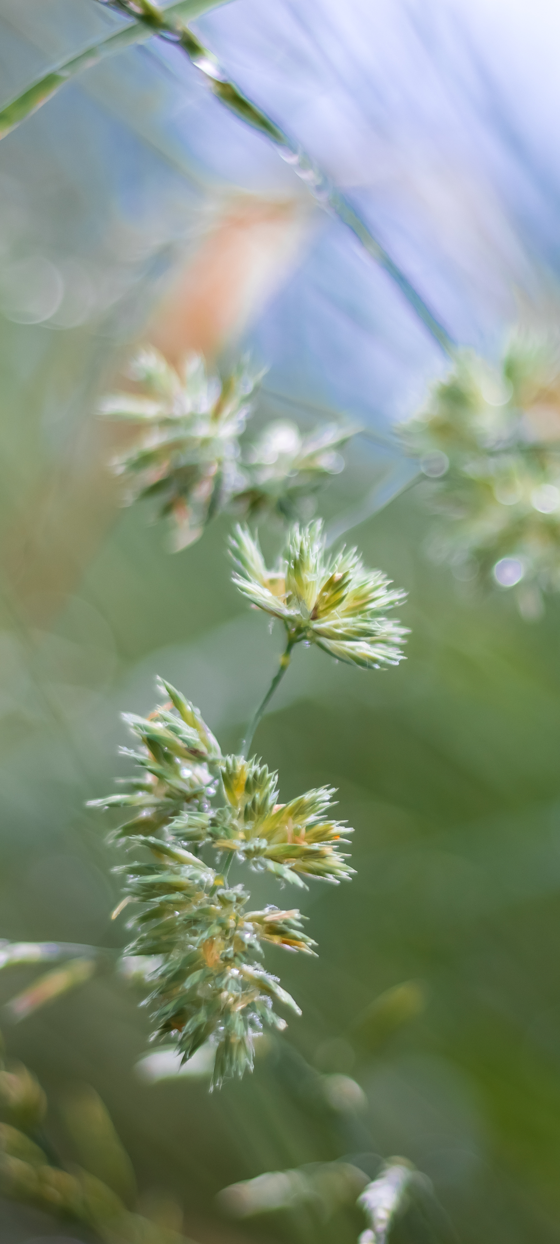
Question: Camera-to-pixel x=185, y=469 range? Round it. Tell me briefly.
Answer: Around 10 centimetres.

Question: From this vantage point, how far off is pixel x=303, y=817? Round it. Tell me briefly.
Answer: It's roughly 7 centimetres from the lens.

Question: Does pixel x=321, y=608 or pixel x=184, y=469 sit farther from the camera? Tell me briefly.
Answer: It's pixel x=184, y=469.

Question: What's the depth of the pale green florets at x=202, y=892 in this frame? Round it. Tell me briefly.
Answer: Looks like 7 centimetres.

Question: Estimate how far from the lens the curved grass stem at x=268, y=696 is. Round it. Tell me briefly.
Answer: Somewhere near 6 centimetres.

